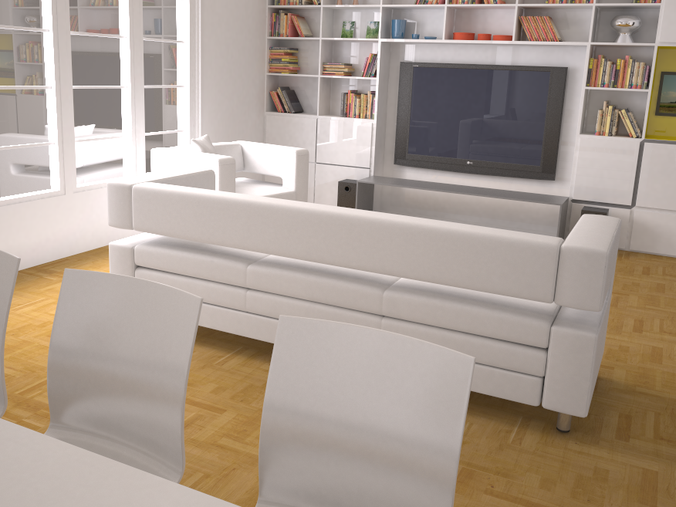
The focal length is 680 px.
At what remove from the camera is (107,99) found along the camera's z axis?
5491 mm

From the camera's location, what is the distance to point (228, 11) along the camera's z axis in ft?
22.0

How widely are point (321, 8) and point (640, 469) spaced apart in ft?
18.5

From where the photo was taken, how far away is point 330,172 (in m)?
7.41

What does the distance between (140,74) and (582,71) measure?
403 centimetres

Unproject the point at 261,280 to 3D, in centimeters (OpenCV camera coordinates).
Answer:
(-39, 14, 347)

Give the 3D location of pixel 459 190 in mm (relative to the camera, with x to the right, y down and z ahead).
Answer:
(1150, -593, 6485)

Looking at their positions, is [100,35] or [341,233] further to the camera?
[100,35]

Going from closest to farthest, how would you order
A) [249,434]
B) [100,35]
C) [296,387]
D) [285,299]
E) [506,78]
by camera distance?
[296,387] → [249,434] → [285,299] → [100,35] → [506,78]

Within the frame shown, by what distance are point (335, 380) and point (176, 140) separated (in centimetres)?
519

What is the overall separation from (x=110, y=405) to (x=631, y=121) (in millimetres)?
5543

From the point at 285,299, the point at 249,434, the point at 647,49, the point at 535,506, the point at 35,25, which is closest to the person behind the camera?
the point at 535,506

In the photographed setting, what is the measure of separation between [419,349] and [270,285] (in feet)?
6.54

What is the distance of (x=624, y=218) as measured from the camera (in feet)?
20.5

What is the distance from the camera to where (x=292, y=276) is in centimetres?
338

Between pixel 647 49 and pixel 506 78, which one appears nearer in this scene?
pixel 647 49

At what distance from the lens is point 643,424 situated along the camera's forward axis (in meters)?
3.15

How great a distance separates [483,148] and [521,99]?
1.95ft

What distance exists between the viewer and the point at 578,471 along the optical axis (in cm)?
275

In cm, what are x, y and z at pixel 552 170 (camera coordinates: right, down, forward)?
(207, -81, 662)

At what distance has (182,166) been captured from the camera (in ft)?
17.2

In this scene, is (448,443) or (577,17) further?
(577,17)

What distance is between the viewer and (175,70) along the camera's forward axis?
6.19 meters
